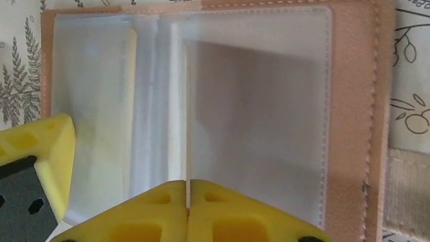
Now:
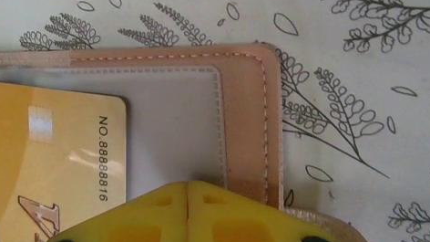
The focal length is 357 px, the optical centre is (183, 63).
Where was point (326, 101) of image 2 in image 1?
out of view
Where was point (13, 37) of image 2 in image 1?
out of view
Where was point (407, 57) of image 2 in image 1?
out of view
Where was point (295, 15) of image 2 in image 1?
out of view
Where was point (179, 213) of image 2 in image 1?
on the gripper
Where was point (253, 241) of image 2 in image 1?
on the gripper
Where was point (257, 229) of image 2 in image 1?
on the gripper
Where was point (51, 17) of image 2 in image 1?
out of view
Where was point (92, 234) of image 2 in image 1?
on the gripper
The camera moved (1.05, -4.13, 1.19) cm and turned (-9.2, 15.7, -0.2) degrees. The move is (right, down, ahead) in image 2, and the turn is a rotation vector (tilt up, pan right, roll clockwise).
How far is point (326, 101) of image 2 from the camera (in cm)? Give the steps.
In image 1: out of view, so can't triangulate
Depth: about 8.3 cm
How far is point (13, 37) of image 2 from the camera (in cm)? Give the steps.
In image 1: out of view, so can't triangulate
Depth: about 11.8 cm
